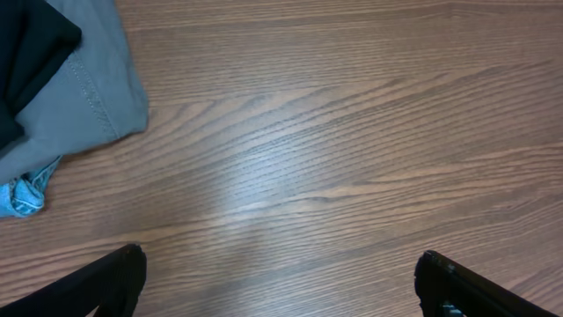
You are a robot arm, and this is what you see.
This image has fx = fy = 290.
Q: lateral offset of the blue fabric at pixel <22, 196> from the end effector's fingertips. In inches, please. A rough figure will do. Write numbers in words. nine inches to the left
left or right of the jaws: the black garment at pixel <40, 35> left
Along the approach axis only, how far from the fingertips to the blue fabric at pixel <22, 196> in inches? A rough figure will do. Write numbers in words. five inches
